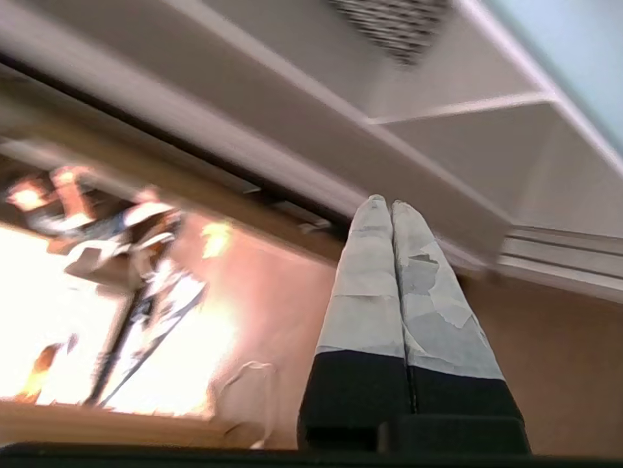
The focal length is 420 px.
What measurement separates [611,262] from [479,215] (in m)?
0.234

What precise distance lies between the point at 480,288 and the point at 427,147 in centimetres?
40.6

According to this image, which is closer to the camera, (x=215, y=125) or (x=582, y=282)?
(x=215, y=125)

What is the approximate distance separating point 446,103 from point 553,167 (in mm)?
479

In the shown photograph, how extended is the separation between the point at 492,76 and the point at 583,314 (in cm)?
53.9

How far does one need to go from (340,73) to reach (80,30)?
1.013 feet

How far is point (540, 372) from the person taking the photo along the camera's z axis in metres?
0.759

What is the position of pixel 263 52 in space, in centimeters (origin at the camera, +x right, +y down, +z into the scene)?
(-6.0, -22.7, 52.9)

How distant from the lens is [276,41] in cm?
53.4

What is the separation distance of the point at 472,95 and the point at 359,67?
0.673 ft

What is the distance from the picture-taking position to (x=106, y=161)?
63.9 cm

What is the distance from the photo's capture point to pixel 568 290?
76.3cm

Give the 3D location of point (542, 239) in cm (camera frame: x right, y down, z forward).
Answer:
(45.5, 1.0, 78.2)

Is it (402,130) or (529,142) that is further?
(529,142)

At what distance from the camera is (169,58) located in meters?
0.500

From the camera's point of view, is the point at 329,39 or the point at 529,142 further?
the point at 529,142

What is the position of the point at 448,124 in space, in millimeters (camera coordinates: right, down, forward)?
(234, -188, 698)

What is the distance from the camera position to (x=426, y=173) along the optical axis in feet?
2.286

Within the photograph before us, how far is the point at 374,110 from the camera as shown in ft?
1.972

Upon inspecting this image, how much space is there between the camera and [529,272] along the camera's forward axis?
778 mm

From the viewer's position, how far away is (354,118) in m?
0.607

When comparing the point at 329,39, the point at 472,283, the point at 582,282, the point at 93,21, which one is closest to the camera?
the point at 93,21

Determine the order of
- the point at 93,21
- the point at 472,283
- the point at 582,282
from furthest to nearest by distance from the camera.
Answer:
the point at 472,283
the point at 582,282
the point at 93,21
